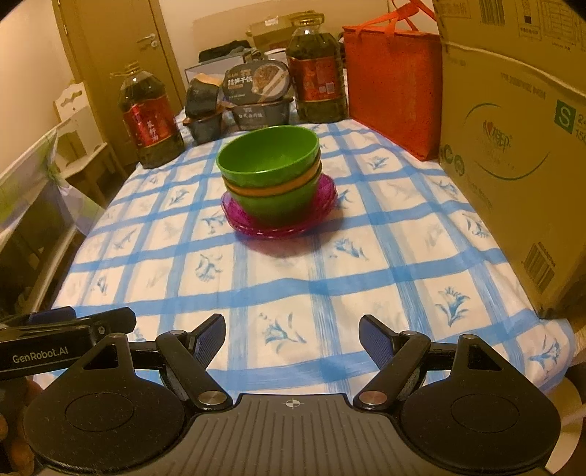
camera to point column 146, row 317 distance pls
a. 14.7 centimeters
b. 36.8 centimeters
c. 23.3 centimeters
b. 36.8 centimeters
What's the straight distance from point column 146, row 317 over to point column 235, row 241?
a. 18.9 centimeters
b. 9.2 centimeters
a. 18.9 centimeters
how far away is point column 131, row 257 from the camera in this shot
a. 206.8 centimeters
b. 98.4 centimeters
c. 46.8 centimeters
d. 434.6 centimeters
c. 46.8 centimeters
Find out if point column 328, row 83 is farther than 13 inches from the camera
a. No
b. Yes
b. Yes
